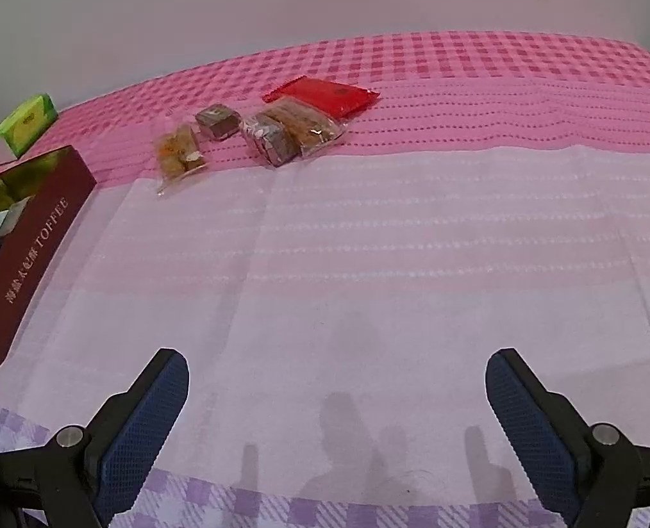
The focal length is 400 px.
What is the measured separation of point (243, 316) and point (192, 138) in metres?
0.204

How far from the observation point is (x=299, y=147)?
0.308 m

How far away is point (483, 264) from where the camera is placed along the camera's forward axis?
0.211 m

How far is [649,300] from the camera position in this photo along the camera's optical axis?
0.167 metres

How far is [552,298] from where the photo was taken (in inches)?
7.35

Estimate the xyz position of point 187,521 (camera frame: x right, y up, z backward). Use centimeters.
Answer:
(-6.6, -12.4, -15.1)

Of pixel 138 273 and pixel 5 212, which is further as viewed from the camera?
pixel 5 212

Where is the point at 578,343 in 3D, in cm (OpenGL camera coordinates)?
(12.8, -4.2, -16.7)

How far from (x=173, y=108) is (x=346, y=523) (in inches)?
18.95

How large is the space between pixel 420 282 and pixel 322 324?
5.8cm

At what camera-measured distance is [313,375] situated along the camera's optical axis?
0.191m

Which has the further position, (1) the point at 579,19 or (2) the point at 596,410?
(1) the point at 579,19

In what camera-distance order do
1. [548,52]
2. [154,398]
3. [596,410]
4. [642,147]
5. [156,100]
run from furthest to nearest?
[156,100]
[548,52]
[642,147]
[596,410]
[154,398]

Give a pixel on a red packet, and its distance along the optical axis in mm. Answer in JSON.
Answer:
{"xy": [323, 95], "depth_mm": 355}

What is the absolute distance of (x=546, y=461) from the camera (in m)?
0.069

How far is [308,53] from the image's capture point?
1.559 ft

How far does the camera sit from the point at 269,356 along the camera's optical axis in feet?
0.667

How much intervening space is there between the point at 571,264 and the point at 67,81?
826 millimetres
